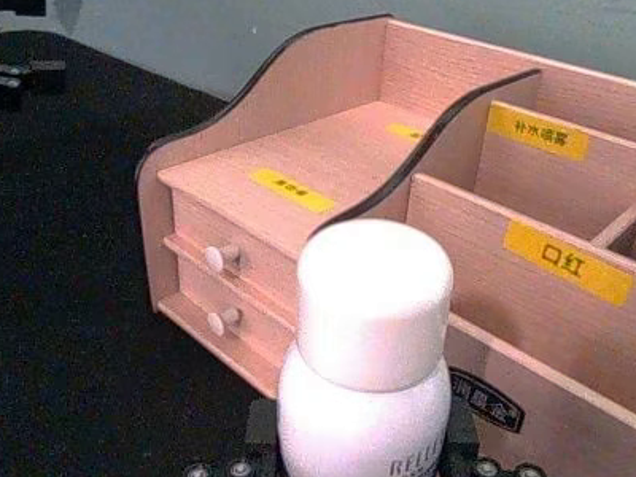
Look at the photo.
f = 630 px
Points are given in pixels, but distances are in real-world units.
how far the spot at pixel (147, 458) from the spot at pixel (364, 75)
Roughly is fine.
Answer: Approx. 25 cm
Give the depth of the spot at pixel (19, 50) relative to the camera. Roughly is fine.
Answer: Approx. 75 cm
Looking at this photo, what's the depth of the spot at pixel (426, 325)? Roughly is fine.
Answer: Approx. 12 cm
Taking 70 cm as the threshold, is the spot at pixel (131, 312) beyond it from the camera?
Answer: No
